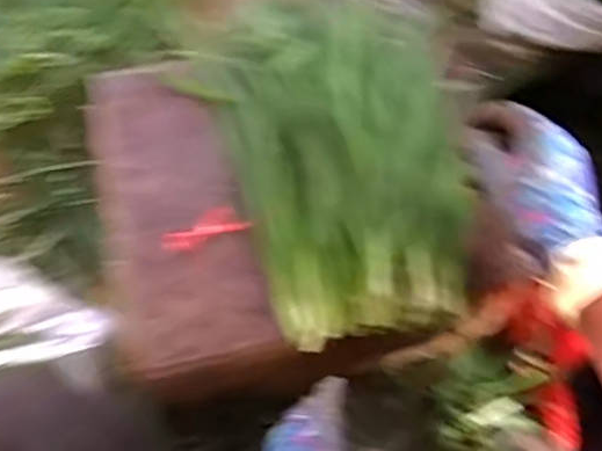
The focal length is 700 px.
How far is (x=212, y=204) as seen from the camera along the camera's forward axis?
73.4 centimetres

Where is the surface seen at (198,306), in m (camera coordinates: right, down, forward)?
(-0.100, 0.079, 0.694)

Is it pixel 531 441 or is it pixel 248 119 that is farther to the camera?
pixel 531 441

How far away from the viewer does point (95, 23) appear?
1.11 meters

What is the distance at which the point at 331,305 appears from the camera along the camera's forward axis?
665 millimetres

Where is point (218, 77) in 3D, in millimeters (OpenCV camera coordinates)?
(-92, -166, 780)

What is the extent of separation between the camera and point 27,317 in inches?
29.27

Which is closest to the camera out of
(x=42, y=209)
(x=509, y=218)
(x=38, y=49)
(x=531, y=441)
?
(x=509, y=218)

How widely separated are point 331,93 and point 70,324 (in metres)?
0.37

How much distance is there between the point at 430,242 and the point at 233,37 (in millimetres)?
342

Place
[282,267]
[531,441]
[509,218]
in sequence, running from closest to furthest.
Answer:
1. [509,218]
2. [282,267]
3. [531,441]

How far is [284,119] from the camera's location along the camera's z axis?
29.11 inches

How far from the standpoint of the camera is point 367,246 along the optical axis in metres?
0.67

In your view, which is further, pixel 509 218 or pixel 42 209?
pixel 42 209

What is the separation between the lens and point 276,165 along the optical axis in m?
0.73

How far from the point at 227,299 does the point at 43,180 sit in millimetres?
459

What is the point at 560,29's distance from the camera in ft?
2.54

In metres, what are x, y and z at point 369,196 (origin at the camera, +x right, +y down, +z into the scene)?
(0.067, -0.029, 0.684)

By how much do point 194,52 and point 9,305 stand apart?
1.130 feet

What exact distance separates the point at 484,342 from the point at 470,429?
4.40 inches

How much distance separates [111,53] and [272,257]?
57.8cm

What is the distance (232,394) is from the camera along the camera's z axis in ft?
2.66

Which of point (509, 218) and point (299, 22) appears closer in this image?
point (509, 218)
